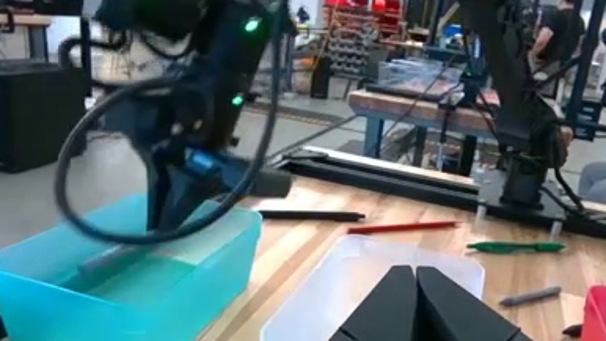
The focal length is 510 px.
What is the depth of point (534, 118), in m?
0.712
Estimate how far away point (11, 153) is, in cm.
286.0
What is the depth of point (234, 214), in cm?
48.9
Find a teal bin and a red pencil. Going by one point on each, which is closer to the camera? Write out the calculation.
Teal bin: pixel (105, 319), depth: about 31.9 cm
Red pencil: pixel (394, 228), depth: about 67.1 cm
Comparison: 31.9 < 67.1
Closer to the camera: teal bin
